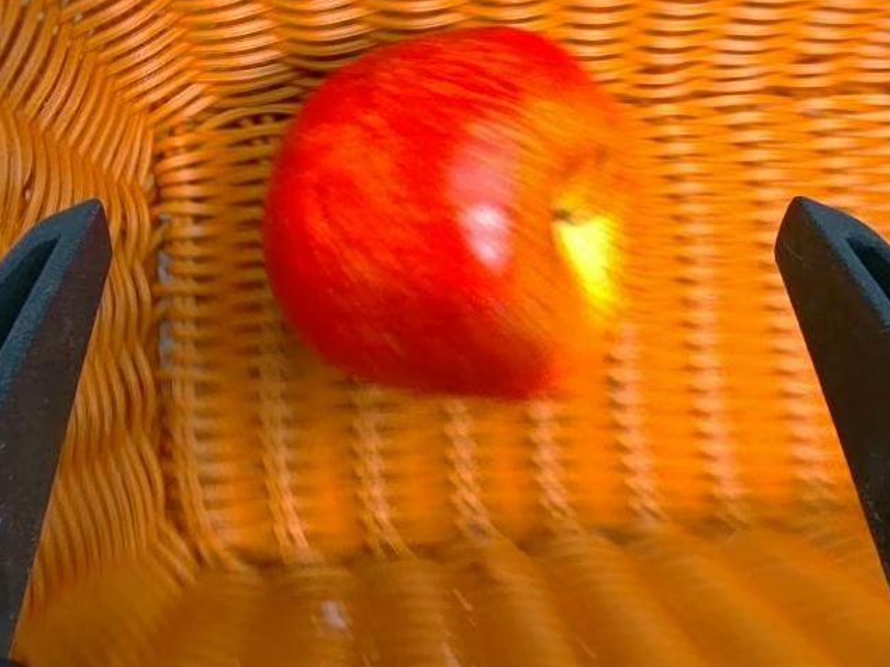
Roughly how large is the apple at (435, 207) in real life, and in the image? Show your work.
Physical size: about 7.6 cm
Endpoints: (268, 194), (632, 224)
Apparent size = sqrt((632 - 268)^2 + (224 - 194)^2) = 365 px
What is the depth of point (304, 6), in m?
0.222
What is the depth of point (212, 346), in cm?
23.6
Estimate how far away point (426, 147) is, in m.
0.169
